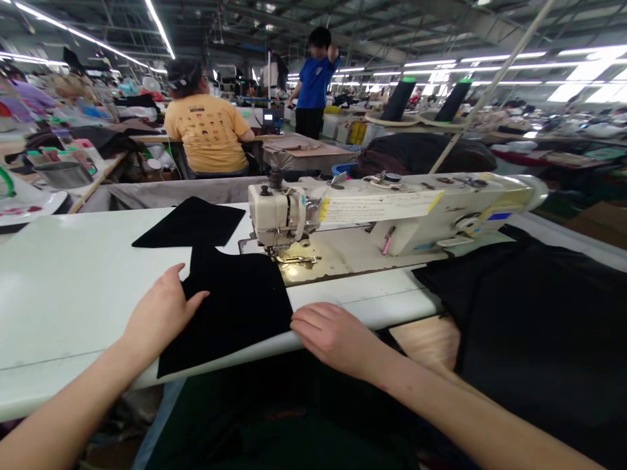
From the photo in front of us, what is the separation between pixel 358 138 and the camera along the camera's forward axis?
4.452m

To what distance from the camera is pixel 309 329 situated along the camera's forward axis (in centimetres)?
28.3

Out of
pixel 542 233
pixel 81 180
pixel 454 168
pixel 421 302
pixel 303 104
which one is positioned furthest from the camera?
pixel 303 104

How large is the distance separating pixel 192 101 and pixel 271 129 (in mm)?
727

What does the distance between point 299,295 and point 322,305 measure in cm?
7.3

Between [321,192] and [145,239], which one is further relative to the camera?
[145,239]

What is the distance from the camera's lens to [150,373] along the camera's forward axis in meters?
0.238

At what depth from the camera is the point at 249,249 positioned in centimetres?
45.8

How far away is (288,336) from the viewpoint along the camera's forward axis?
0.322 metres

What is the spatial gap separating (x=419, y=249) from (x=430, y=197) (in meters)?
0.196

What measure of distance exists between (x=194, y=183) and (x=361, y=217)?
0.863 meters

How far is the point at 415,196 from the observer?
0.354 m

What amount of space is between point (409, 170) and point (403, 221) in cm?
58.7

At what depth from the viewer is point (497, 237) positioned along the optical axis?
63.7 cm

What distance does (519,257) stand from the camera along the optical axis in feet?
1.544

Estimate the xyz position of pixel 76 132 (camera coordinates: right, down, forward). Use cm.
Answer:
(-121.9, -70.1, 91.3)

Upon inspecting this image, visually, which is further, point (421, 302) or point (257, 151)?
point (257, 151)

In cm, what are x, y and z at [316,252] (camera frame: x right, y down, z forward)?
(0.4, 5.3, 48.5)

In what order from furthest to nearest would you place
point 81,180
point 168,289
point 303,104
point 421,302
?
point 303,104 → point 81,180 → point 421,302 → point 168,289

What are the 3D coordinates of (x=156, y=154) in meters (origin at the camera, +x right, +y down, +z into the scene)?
(-1.131, -0.770, 1.357)

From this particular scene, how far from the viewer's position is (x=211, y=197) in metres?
0.952

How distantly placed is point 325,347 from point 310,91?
325.2 cm
